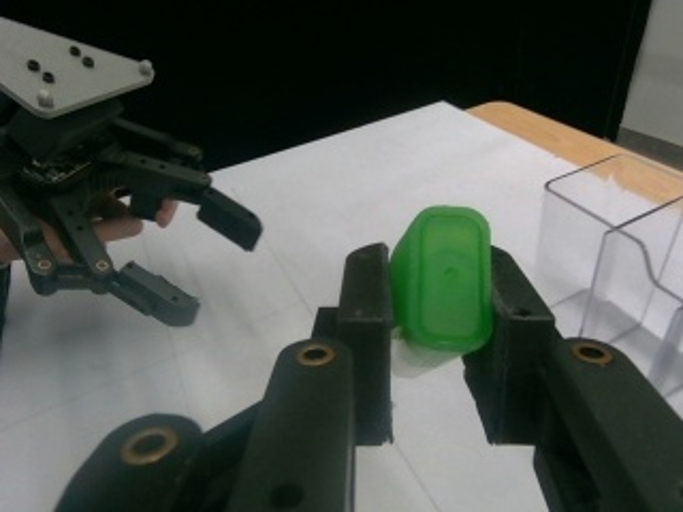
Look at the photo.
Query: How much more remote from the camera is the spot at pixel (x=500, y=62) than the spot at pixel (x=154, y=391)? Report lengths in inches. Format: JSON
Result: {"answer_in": 40.8}
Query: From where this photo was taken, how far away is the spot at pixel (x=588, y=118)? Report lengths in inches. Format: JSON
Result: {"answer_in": 53.3}
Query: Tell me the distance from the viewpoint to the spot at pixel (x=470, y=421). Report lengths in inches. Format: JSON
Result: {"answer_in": 9.6}
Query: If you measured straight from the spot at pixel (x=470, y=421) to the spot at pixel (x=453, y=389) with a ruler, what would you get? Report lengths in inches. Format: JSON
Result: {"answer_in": 0.9}
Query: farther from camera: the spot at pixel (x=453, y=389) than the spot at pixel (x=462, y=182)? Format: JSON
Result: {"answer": false}
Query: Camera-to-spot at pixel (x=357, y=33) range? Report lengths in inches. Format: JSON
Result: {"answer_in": 42.2}
